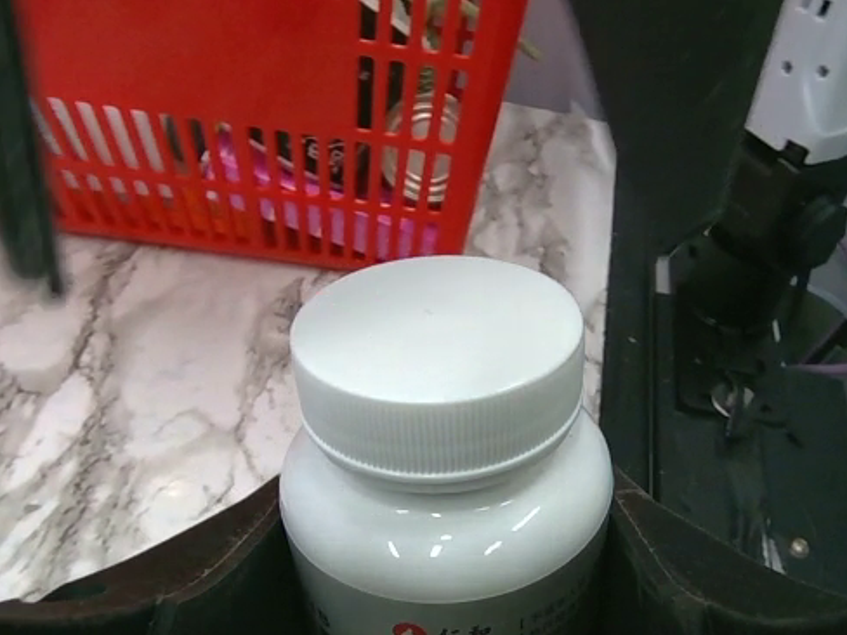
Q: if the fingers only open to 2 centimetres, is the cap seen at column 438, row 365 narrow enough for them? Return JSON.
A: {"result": false}
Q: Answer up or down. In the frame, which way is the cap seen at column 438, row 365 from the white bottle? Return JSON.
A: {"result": "up"}
